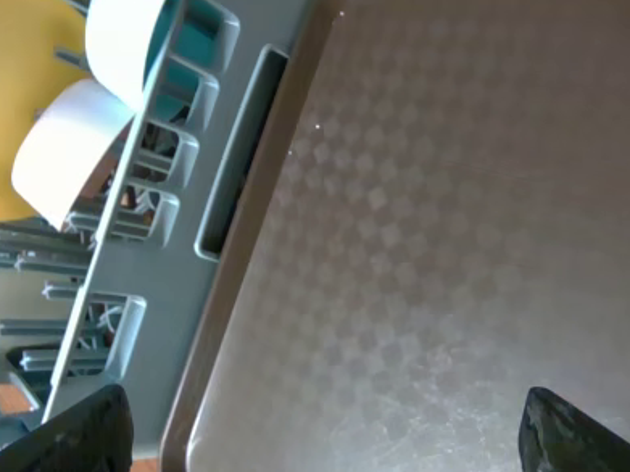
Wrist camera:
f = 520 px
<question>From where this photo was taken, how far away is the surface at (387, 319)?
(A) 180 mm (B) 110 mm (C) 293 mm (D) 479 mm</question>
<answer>(C) 293 mm</answer>
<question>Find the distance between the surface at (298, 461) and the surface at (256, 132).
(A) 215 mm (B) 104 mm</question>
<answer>(A) 215 mm</answer>
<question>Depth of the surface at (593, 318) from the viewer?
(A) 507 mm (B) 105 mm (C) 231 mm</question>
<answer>(C) 231 mm</answer>
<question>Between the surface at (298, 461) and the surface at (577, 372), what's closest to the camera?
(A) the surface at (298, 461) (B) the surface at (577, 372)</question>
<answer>(B) the surface at (577, 372)</answer>
